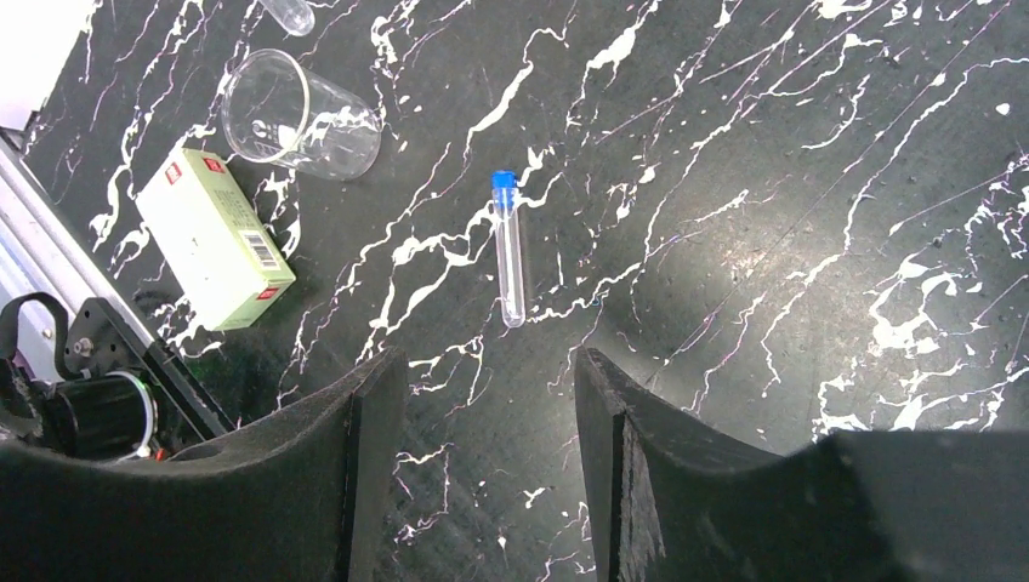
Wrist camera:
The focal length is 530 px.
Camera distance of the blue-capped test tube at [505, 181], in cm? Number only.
28.7
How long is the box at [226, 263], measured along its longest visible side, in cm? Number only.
11.7
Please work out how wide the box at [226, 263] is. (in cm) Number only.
6.3
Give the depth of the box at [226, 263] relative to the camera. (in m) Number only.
0.327
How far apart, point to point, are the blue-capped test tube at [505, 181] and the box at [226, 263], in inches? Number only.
7.3
